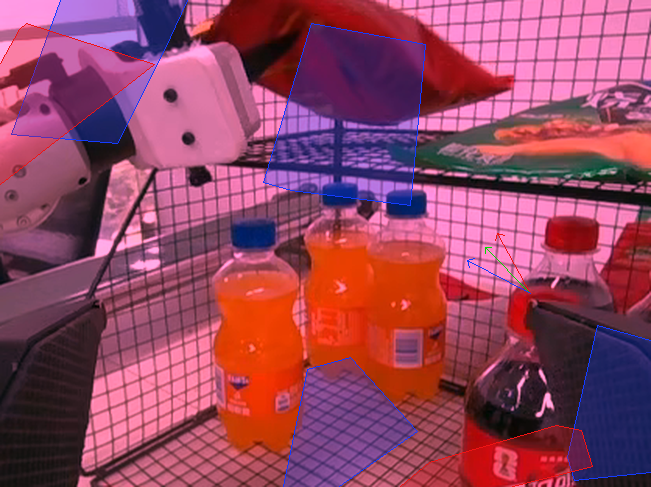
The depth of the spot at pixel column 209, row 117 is 10.1 in.
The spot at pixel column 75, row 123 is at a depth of 10.4 in.
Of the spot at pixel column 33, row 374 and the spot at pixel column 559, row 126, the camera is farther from the spot at pixel column 559, row 126.
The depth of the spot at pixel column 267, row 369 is 15.3 in.
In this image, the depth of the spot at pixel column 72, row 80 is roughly 10.6 in.
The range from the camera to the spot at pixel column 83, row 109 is 10.4 in.
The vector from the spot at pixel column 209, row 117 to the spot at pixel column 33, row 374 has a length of 7.9 in.
